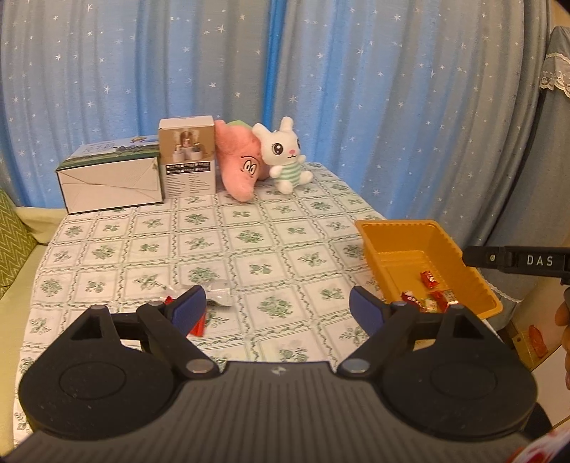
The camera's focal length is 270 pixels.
Prompt: If the camera pans left, will the tall beige product box at (187,142) drift toward the middle of the frame?
Response: yes

Prompt: In a left-right flipped copy of this picture, which side would the pink plush toy at (238,148) be on relative to the red candy at (428,280), right or left?
Response: right

Prompt: Where should a robot be, right or left of the red candy at (428,280), to pull it away from the side edge of the picture it's nearest?
Response: left

